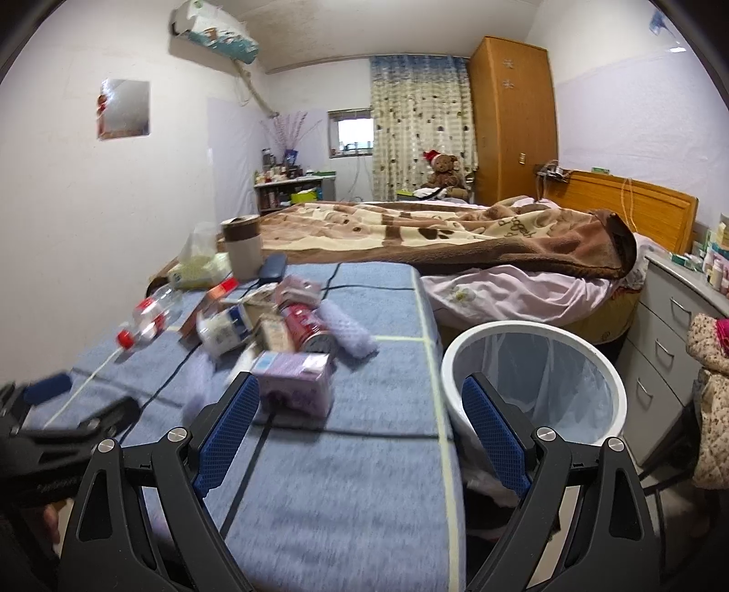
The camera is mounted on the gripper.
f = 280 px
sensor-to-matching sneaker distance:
no matching sneaker visible
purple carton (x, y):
(296, 380)
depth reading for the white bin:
357 mm
